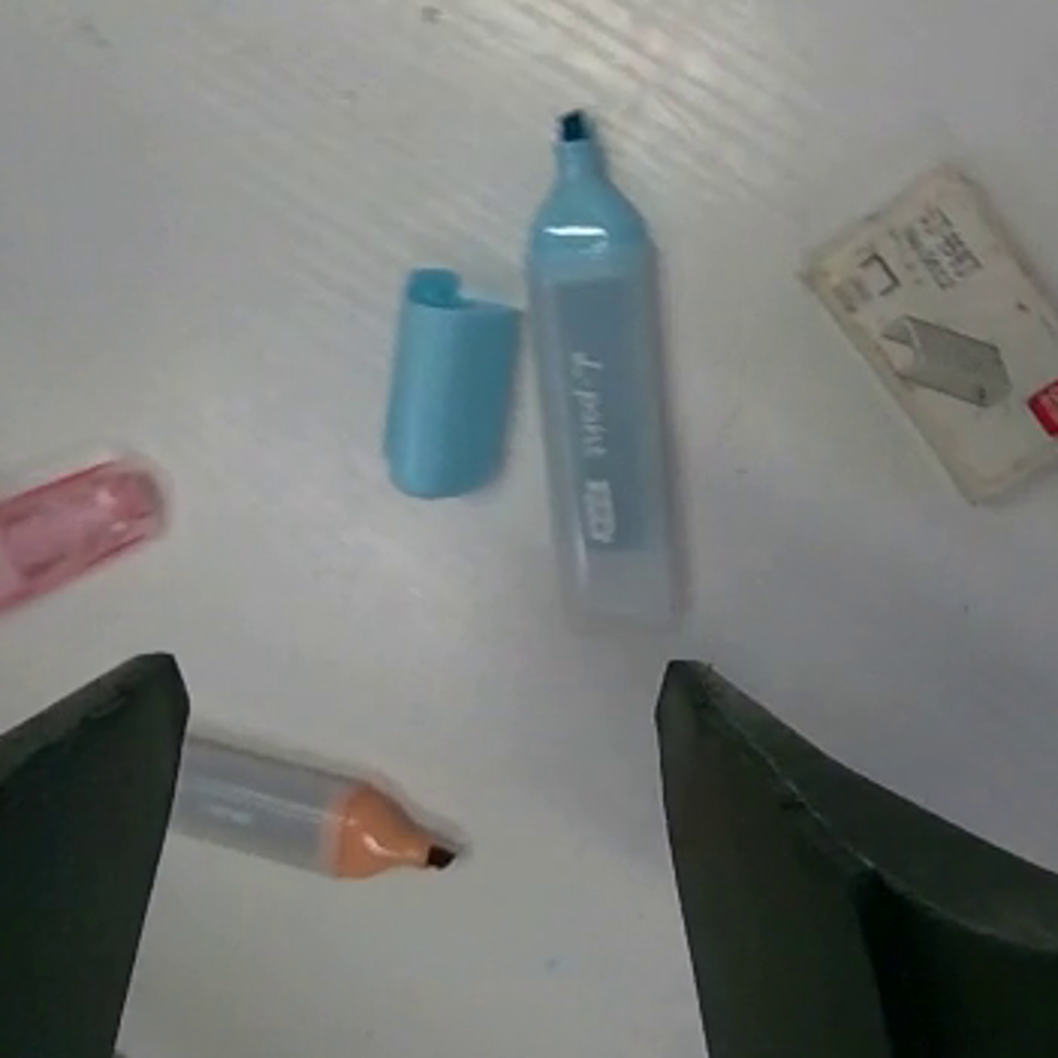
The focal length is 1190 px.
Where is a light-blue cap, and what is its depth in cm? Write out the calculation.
Position in the image: (456, 342)
Opposite edges: (438, 495), (463, 295)
Apparent size = √((463 − 438)² + (495 − 295)²) = 202 px
True size ≈ 4.1 cm
Depth = focal length × true size ÷ apparent size = 1190 × 4.1 ÷ 202 = 24.2 cm
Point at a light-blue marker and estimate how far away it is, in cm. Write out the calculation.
Position in the image: (592, 257)
Opposite edges: (579, 112), (618, 617)
Apparent size = √((618 − 579)² + (617 − 112)²) = 507 px
True size ≈ 10.1 cm
Depth = focal length × true size ÷ apparent size = 1190 × 10.1 ÷ 507 = 23.7 cm
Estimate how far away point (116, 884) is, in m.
0.124
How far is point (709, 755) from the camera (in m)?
0.119
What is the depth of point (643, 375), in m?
0.233
